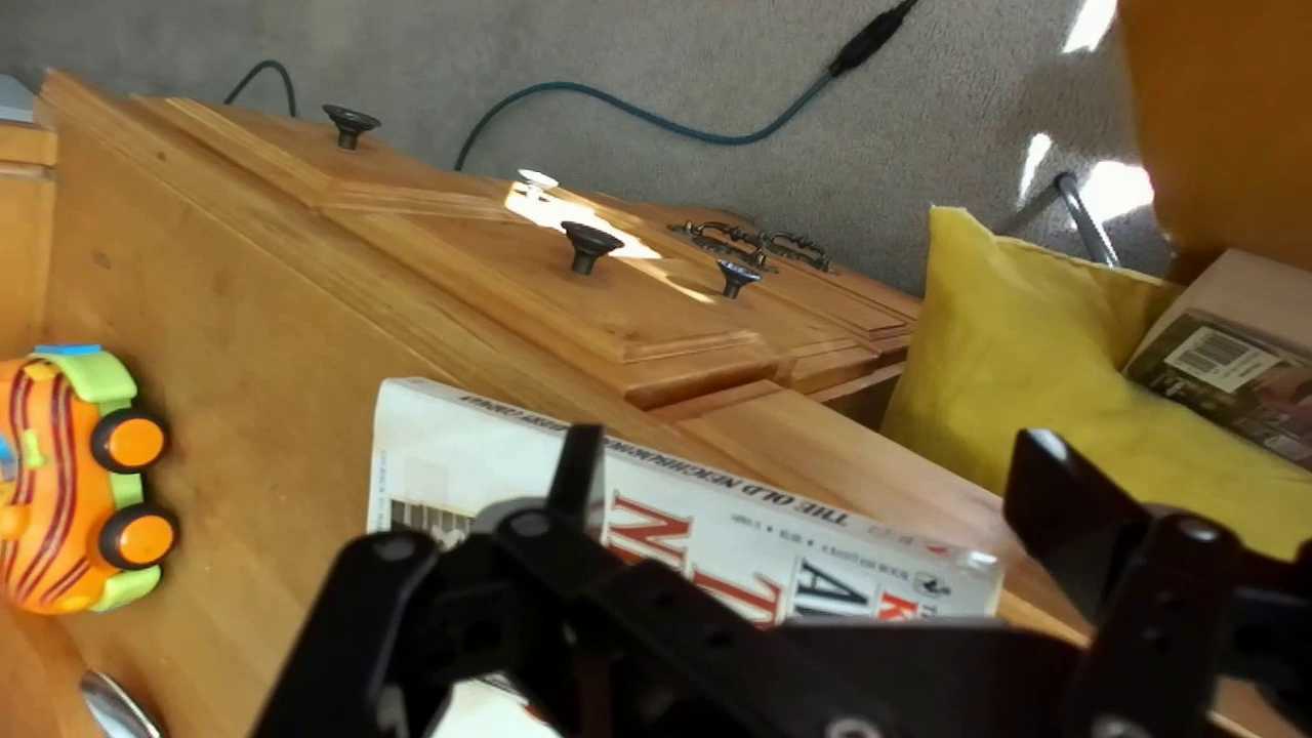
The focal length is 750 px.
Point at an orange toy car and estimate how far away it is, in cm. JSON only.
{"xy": [63, 483], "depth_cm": 32.1}
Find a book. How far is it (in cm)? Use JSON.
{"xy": [696, 511], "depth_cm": 17.2}
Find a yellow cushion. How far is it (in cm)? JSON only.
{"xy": [1034, 359], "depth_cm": 38.6}
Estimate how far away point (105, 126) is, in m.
0.360
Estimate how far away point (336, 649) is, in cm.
8.8
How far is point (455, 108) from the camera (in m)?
1.306
